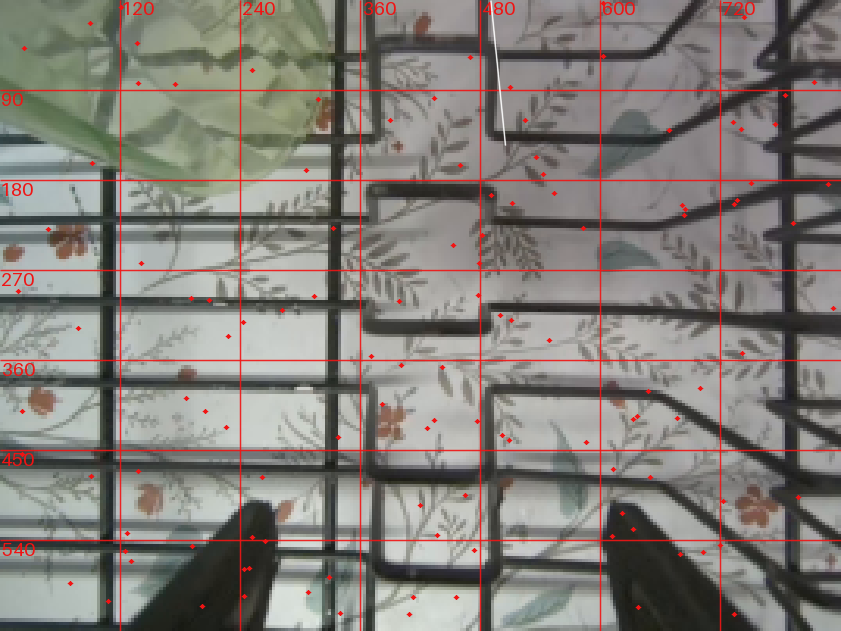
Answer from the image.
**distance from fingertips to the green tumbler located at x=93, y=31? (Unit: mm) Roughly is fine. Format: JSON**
{"value_mm": 109}

